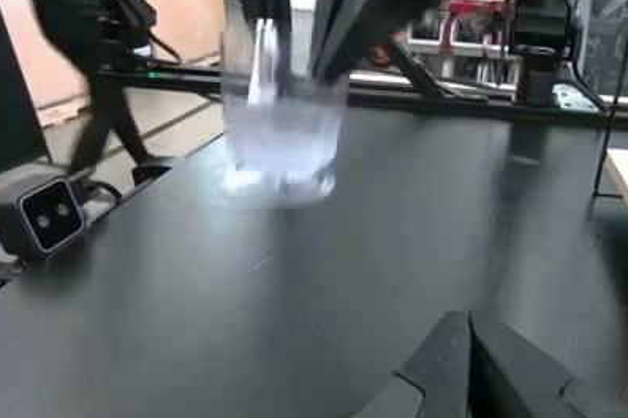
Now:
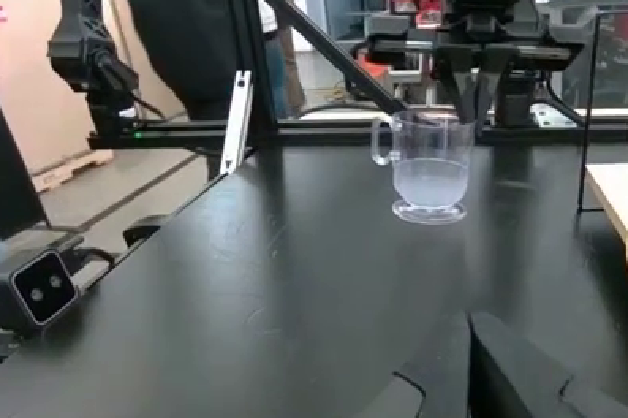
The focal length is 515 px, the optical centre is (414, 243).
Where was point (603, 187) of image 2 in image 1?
[623, 173]
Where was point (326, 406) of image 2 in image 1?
[327, 360]
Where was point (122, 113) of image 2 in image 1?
[137, 50]
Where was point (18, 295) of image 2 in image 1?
[25, 219]
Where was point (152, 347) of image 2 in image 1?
[155, 286]
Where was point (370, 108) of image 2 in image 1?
[389, 72]
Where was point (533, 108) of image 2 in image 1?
[556, 88]
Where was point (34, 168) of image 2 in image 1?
[39, 102]
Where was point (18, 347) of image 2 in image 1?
[20, 273]
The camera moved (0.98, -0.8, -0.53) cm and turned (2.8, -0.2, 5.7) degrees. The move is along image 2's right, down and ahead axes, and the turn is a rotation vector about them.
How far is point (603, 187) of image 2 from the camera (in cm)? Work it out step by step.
Same point in image 1: (623, 173)
Lens distortion: small
Without the rotation = (623, 173) rotated by (-2.8, 0.2, -5.7) degrees = (617, 178)
Parallax in x = 617 − 603 = 14 px
Pixels from centre = 617 − 414 = 203 px
Depth = (focal length × move right − pixels from centre × move ahead) / parallax = (515 × 0.98 − 203 × (-0.53)) / 14 = (504.7 − (-107.59)) / 14 = 612.29 / 14 = 43.7 cm
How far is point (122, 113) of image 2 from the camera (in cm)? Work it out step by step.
Same point in image 1: (137, 50)
Lens distortion: small
Without the rotation = (137, 50) rotated by (-2.8, 0.2, -5.7) degrees = (127, 106)
Parallax in y = 106 − 113 = -7 px, too small to triangulate
Depth by eye ≈ 76.9 cm
